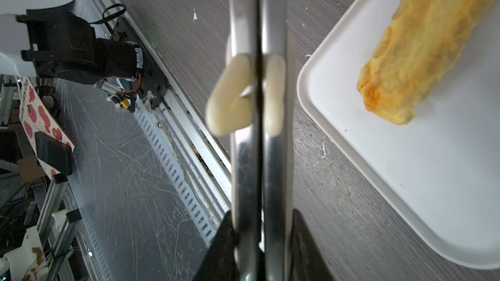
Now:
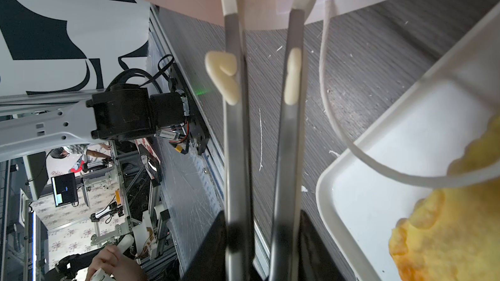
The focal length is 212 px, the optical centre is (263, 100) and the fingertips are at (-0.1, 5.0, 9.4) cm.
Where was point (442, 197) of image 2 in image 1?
[391, 30]
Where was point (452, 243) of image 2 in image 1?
[397, 54]
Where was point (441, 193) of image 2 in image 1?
[390, 28]
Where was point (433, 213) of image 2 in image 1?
[386, 42]
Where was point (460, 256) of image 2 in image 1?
[400, 61]
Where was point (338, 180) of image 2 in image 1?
[313, 75]
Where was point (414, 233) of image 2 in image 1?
[375, 62]
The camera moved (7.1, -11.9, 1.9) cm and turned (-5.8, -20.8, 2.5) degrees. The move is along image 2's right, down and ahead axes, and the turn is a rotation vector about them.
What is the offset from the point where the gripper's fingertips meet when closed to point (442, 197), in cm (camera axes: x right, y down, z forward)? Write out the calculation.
Same point in image 1: (391, 30)
Lens distortion: small
Corrected for the turn = (391, 30) rotated by (5.8, 20.8, -2.5) degrees = (541, -39)
Shift in y = -39 - 197 = -236 px
Pixels from centre = -39 - 100 = -139 px
Depth = (focal length × move down - pixels from centre × move ahead) / shift = (212 × (-11.9) - (-139) × 1.9) / (-236) = (-2522.8 - (-264.1)) / (-236) = -2258.7 / (-236) = 9.6 cm
Right of the camera ≈ 8.2 cm
Down from the camera ≈ 4.1 cm
Offset = (right, down, depth) - fingertips = (8.2, 4.1, 9.6) - (-0.1, 5.0, 9.4) = (8.3, -0.9, 0.2) cm
Between the fingers? no
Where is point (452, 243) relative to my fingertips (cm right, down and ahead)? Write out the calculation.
Same point in image 1: (397, 54)
Lens distortion: small
Corrected for the turn = (397, 54) rotated by (5.8, 20.8, -2.5) degrees = (551, -5)
Shift in y = -5 - 243 = -248 px
Pixels from centre = -5 - 100 = -105 px
Depth = (focal length × move down - pixels from centre × move ahead) / shift = (212 × (-11.9) - (-105) × 1.9) / (-248) = (-2522.8 - (-199.5)) / (-248) = -2323.3 / (-248) = 9.4 cm
Right of the camera ≈ 8.4 cm
Down from the camera ≈ 5.9 cm
Offset = (right, down, depth) - fingertips = (8.4, 5.9, 9.4) - (-0.1, 5.0, 9.4) = (8.5, 0.9, 0.0) cm
Between the fingers? no
